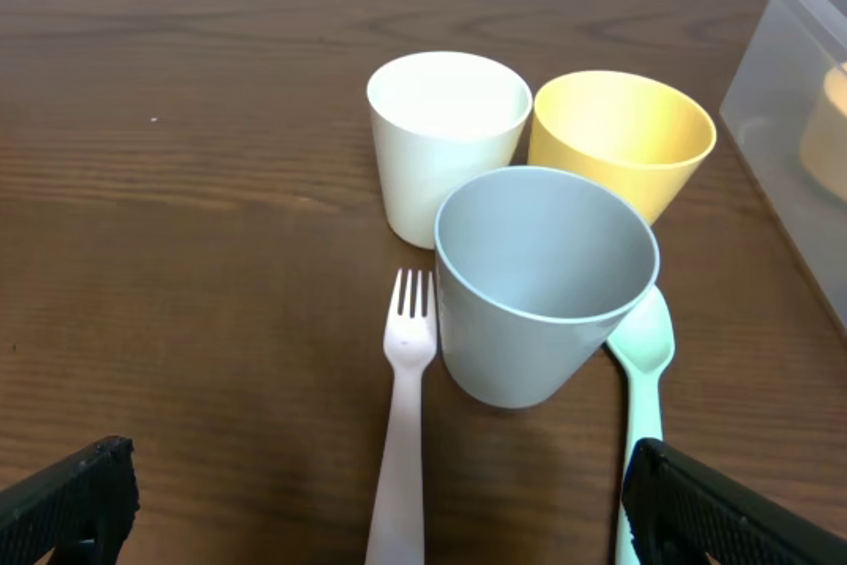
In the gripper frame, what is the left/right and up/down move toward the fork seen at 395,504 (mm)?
Right by 9 mm; down by 93 mm.
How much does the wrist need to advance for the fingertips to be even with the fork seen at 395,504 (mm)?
72 mm.
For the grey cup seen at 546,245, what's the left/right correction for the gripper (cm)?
Right by 7 cm.
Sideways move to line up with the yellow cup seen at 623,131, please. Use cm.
Right by 13 cm.
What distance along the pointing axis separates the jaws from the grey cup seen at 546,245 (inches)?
5 in.
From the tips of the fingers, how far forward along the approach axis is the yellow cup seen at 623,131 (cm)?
20 cm.
